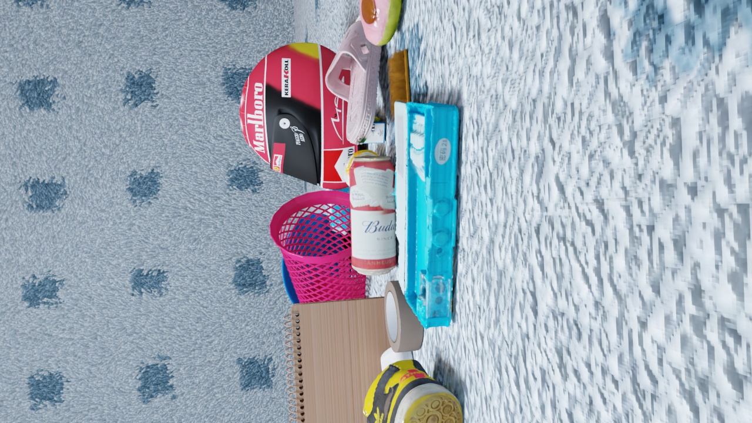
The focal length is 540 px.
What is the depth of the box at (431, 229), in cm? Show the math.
Opposite edges: (426, 103), (426, 328)
Actual size across the line of sight ≈ 25.5 cm
Apparent size = 328 - 103 = 225 px
Depth = focal length * actual size / apparent size = 540 * 25.5 / 225 = 61.2 cm
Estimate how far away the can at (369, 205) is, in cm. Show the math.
Opposite edges: (369, 151), (374, 275)
Actual size across the line of sight ≈ 18.2 cm
Apparent size = sqrt((374 - 369)^2 + (275 - 151)^2) = 124 px
Depth = focal length * actual size / apparent size = 540 * 18.2 / 124 = 79.3 cm
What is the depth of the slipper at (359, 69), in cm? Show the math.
Opposite edges: (359, 19), (350, 142)
Actual size across the line of sight ≈ 18.6 cm
Apparent size = sqrt((359 - 350)^2 + (142 - 19)^2) = 123 px
Depth = focal length * actual size / apparent size = 540 * 18.6 / 123 = 81.7 cm
